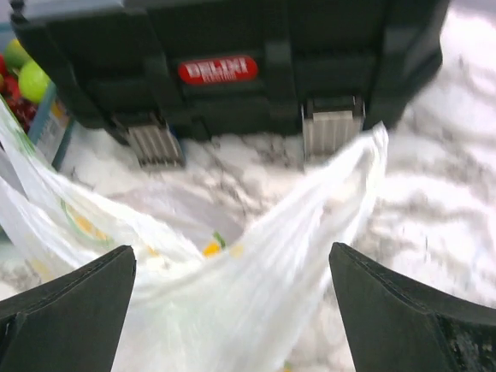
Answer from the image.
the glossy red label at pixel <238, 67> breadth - 0.024 m
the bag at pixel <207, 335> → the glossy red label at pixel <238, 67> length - 0.245 m
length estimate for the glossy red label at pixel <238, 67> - 0.079 m
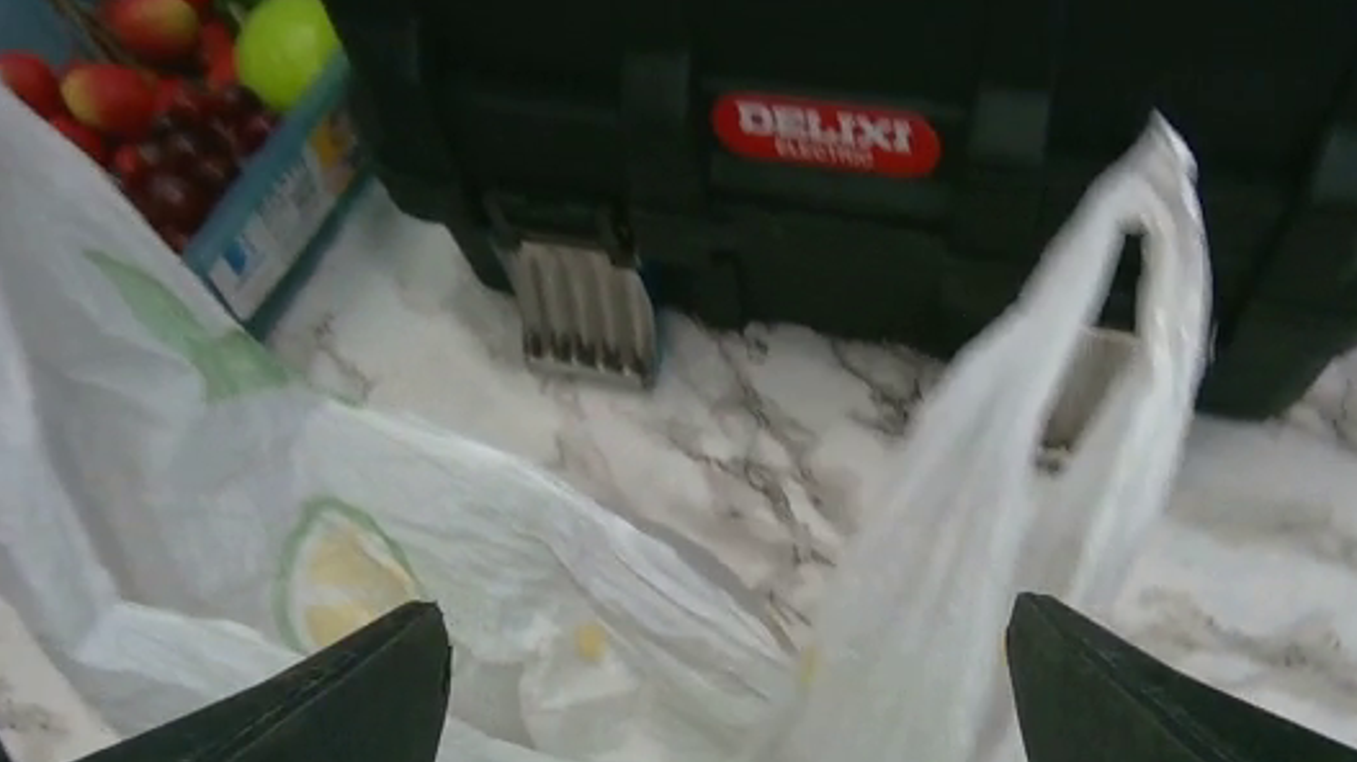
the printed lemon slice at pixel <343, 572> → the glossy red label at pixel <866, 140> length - 0.216 m
